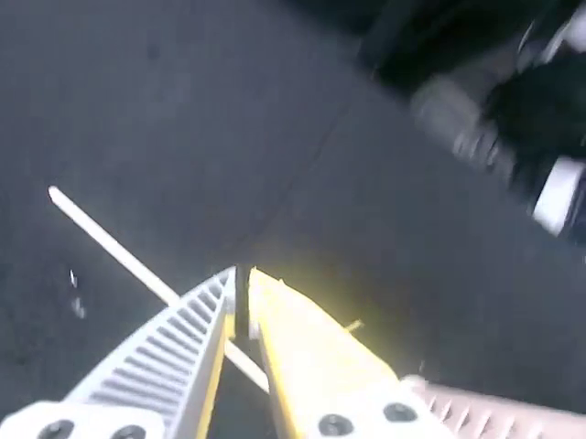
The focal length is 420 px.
| pixel (321, 400) camera distance | 7.8 cm |
| pixel (495, 311) camera distance | 33.0 cm |
| pixel (493, 365) camera distance | 31.8 cm |
